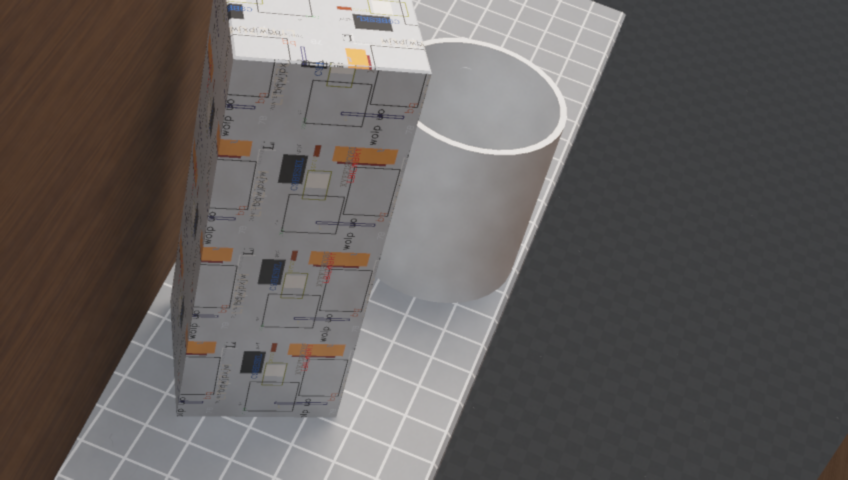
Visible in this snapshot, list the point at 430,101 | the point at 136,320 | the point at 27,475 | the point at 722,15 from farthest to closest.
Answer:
the point at 722,15 → the point at 430,101 → the point at 136,320 → the point at 27,475

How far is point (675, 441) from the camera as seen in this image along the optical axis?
1.719 m

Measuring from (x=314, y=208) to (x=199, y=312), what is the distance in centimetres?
7.0

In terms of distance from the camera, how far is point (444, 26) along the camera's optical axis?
87.8 cm

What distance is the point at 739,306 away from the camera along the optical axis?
1.921 metres

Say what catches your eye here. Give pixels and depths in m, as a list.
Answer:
- mug (470, 188): 0.654 m

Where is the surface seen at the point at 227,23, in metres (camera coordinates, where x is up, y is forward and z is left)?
(0.077, 0.509, 0.070)

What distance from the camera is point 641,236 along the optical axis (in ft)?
6.502

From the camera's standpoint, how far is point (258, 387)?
0.614 m

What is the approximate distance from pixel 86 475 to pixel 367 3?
225 mm

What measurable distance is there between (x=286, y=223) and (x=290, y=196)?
1.4cm

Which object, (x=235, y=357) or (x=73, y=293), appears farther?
(x=235, y=357)

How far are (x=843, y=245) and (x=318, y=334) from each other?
1606 mm

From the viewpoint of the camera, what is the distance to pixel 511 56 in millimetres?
700

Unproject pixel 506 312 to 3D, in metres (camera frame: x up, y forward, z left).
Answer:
(-0.092, 1.816, -0.104)

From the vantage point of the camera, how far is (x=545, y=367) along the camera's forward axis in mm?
1761

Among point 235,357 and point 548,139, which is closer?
point 235,357

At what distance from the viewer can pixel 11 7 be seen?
36.5 centimetres
